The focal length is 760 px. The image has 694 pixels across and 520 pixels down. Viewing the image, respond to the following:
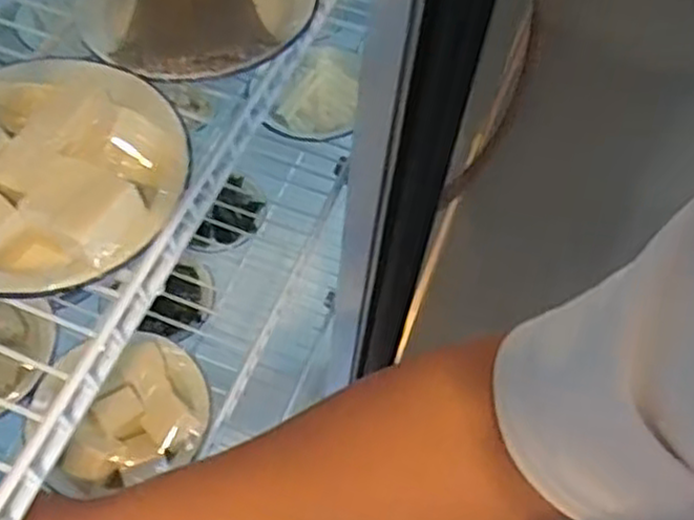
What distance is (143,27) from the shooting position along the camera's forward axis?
1.331 feet

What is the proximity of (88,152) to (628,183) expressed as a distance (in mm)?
922

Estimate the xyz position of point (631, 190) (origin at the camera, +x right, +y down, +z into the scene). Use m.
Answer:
(0.412, -0.102, 1.111)

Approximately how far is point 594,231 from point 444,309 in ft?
0.867

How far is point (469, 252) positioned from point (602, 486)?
878mm

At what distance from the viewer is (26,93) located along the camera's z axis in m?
0.361

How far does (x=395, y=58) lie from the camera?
0.585 m

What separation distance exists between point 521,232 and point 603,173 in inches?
5.81

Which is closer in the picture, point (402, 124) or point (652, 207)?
point (402, 124)

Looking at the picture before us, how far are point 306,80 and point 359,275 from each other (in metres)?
0.210

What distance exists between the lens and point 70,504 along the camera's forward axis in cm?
47.6

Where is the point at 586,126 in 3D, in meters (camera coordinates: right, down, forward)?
(0.315, -0.176, 1.002)

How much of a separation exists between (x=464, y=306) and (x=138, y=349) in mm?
748

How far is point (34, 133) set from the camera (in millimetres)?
351

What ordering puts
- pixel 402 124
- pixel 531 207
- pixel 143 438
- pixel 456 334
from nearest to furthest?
pixel 143 438 < pixel 402 124 < pixel 531 207 < pixel 456 334

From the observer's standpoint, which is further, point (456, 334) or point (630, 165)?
point (456, 334)

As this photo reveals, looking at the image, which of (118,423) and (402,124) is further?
(402,124)

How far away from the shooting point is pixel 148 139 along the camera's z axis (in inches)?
13.76

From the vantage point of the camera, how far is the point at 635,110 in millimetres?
979

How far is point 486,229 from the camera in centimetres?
114.6

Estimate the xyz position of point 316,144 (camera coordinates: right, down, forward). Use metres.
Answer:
(-0.029, -0.110, 0.717)

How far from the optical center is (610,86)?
0.933 m

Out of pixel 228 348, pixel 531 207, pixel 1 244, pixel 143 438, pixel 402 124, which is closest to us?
pixel 1 244
